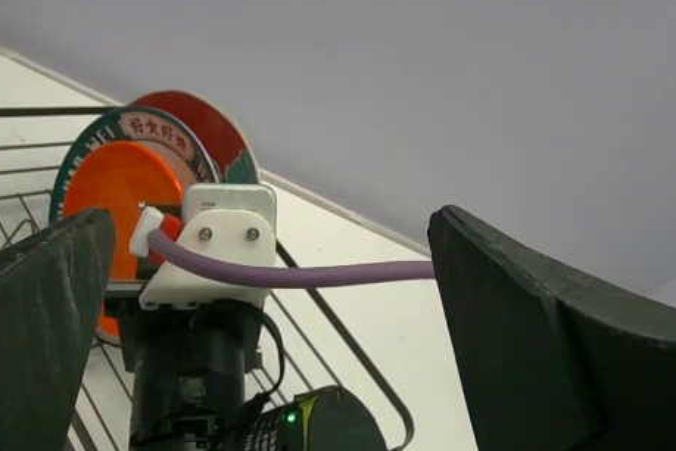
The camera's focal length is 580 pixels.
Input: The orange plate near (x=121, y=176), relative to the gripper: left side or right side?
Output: left
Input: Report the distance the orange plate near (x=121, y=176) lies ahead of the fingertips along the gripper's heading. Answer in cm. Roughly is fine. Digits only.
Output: 18
